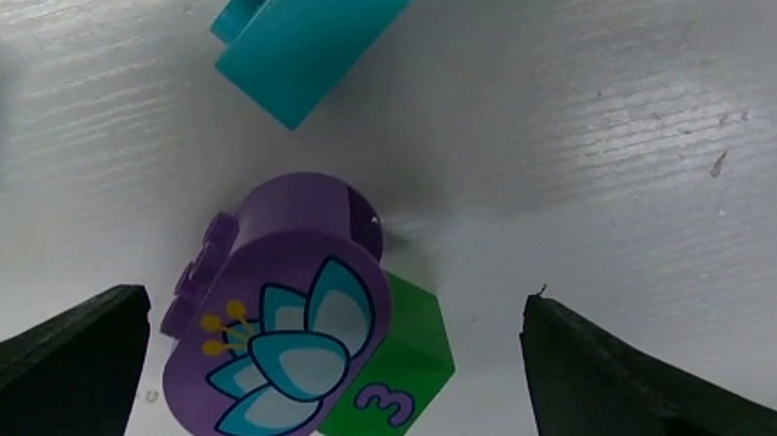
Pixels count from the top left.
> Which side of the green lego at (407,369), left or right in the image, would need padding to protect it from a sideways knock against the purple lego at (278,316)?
left
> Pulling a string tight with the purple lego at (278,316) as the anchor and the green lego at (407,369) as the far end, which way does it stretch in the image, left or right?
right
